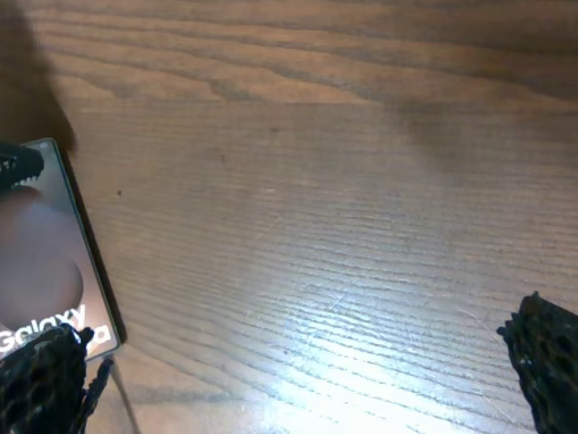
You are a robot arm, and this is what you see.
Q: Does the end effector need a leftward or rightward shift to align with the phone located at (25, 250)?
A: left
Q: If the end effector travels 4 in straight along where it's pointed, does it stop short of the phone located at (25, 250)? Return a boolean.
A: True
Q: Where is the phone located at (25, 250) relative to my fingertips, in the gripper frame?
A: Left by 7.1 in / down by 3.5 in / forward by 7.2 in
